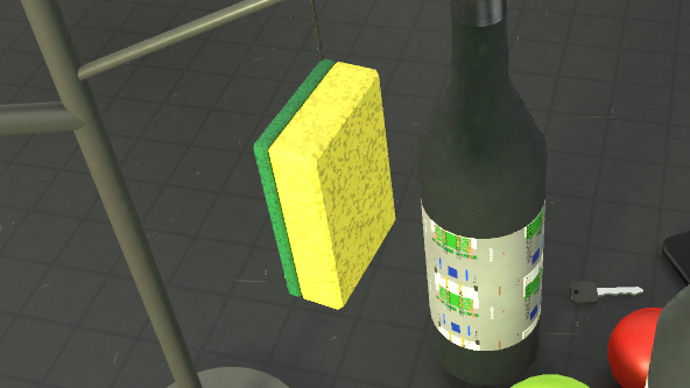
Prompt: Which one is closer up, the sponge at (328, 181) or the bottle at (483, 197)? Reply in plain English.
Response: Comparing the sponge at (328, 181) and the bottle at (483, 197), the smaller distance from the camera belongs to the sponge.

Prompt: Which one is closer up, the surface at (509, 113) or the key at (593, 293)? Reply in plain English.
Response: Comparing the surface at (509, 113) and the key at (593, 293), the smaller distance from the camera belongs to the surface at (509, 113).

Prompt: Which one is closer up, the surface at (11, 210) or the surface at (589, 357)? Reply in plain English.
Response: Comparing the surface at (11, 210) and the surface at (589, 357), the smaller distance from the camera belongs to the surface at (589, 357).

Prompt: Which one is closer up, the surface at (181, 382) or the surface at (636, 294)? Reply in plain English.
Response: Comparing the surface at (181, 382) and the surface at (636, 294), the smaller distance from the camera belongs to the surface at (181, 382).

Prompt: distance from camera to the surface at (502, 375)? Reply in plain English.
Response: The range from the camera to the surface at (502, 375) is 65.2 cm.

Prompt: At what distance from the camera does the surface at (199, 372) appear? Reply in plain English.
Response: The surface at (199, 372) appears at a camera distance of 67.8 cm.

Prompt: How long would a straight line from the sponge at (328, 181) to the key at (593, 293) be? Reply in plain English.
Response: The actual distance between the sponge at (328, 181) and the key at (593, 293) is close to 39.6 cm.

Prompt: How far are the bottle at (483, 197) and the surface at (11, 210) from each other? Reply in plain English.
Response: Taking depth into account, the bottle at (483, 197) and the surface at (11, 210) are 48.0 cm apart.

